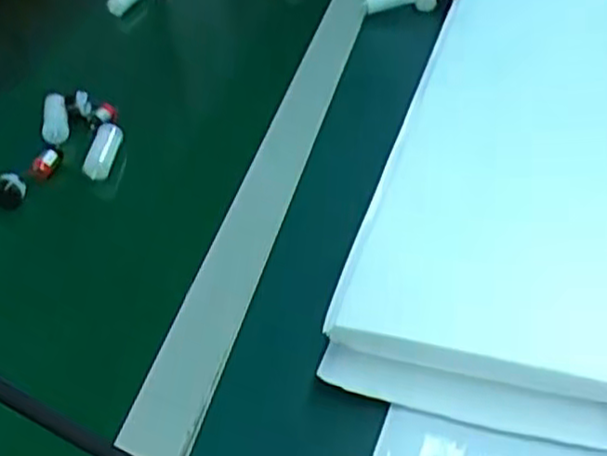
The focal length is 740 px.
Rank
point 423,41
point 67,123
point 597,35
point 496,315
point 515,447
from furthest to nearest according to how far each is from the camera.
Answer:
point 496,315 → point 423,41 → point 597,35 → point 67,123 → point 515,447

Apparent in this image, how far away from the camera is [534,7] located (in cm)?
67.4

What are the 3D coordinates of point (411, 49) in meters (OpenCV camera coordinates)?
(0.112, -0.185, 0.776)

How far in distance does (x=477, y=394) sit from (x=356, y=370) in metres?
0.062

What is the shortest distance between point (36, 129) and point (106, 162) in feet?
0.315

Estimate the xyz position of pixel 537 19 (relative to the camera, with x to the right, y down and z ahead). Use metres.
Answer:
(0.211, -0.188, 0.679)

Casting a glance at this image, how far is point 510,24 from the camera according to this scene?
675 mm

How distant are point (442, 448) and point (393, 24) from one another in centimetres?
49.9

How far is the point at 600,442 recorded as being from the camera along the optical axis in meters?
0.358

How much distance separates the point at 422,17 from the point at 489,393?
18.99 inches

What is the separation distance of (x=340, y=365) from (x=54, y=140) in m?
0.354

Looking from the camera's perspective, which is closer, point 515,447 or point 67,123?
point 515,447

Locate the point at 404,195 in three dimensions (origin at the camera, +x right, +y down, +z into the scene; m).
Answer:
(0.119, -0.038, 0.879)

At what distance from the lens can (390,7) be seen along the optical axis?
0.736 m

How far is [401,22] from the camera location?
0.758m

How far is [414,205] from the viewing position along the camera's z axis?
2.963 feet

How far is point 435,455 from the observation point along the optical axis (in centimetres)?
36.8

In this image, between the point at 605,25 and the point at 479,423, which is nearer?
the point at 479,423

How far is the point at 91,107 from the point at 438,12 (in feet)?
1.180

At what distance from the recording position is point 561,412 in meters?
0.370

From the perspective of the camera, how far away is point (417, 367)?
1.280 ft

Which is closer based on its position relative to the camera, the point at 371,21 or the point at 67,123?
the point at 67,123

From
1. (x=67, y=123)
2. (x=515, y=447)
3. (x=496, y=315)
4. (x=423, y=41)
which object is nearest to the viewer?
(x=515, y=447)
